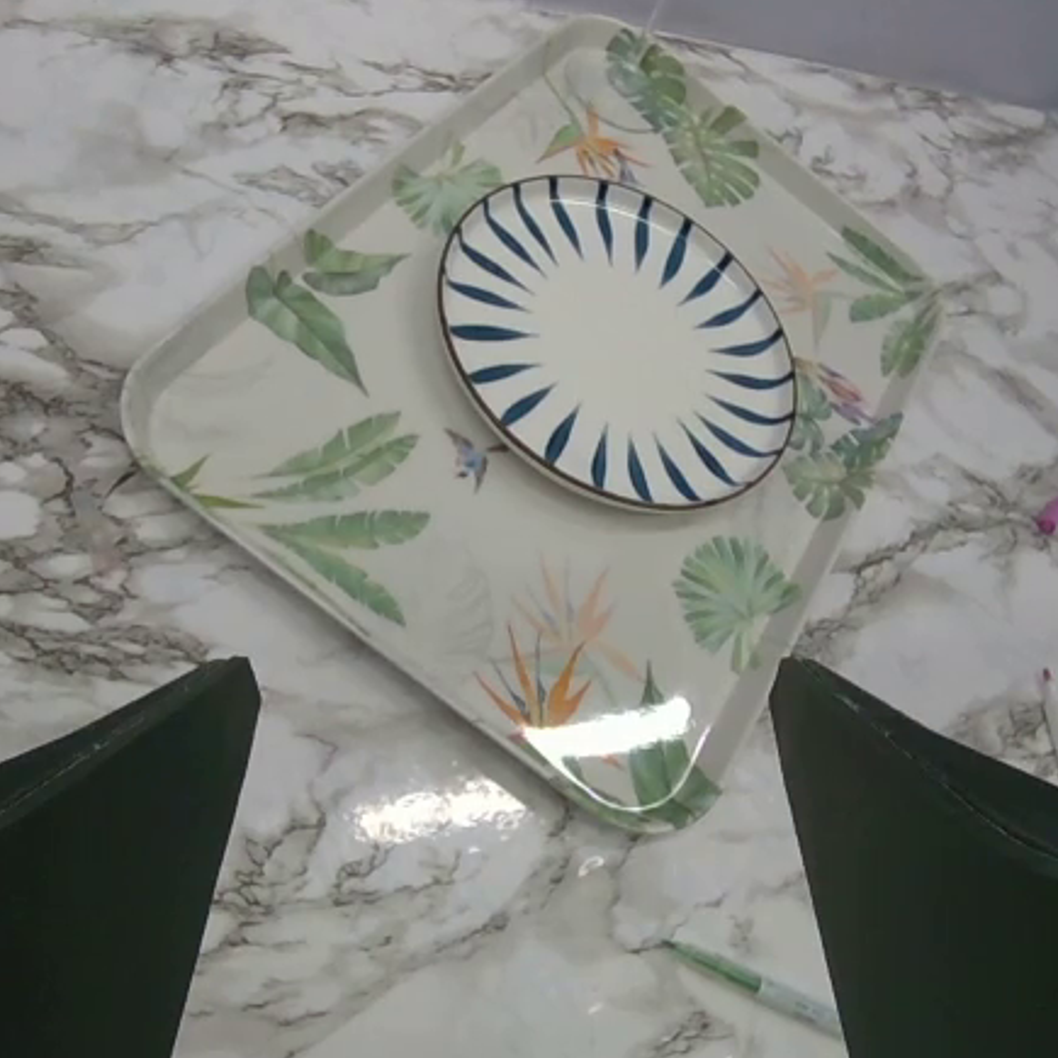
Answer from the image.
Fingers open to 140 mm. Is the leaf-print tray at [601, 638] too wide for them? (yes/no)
Yes
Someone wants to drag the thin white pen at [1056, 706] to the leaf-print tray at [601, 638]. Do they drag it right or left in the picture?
Left
